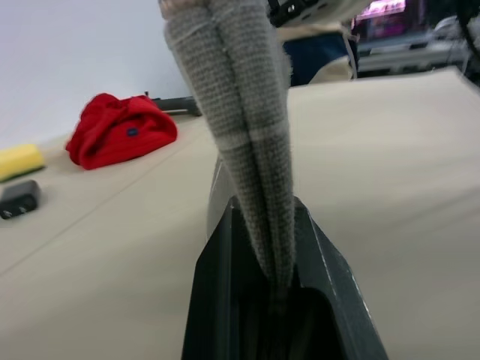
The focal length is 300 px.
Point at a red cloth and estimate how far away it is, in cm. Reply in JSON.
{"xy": [120, 138], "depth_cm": 42.8}
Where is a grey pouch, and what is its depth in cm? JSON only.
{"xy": [240, 112], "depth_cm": 5.7}
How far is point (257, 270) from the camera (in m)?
0.061
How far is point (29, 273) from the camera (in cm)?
22.2
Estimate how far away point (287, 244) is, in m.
0.059
